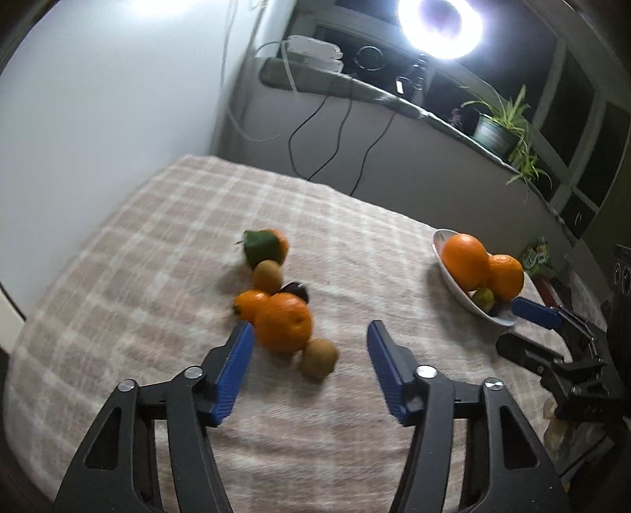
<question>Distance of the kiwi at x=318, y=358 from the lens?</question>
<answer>Looks like 6 inches.</answer>
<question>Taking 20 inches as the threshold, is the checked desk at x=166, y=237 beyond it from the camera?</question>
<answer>Nope.</answer>
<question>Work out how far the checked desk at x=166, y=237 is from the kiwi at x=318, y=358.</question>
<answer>Estimated: 7 inches.</answer>
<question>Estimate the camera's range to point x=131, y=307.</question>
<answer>It's roughly 6 inches from the lens.</answer>
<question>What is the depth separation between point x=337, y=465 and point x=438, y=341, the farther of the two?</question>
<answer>Roughly 4 inches.</answer>
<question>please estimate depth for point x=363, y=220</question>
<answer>Point x=363, y=220 sits about 13 inches away.</answer>
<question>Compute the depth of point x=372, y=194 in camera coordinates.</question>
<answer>26 inches, roughly.</answer>
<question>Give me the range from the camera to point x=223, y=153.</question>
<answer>Close to 23 inches.</answer>
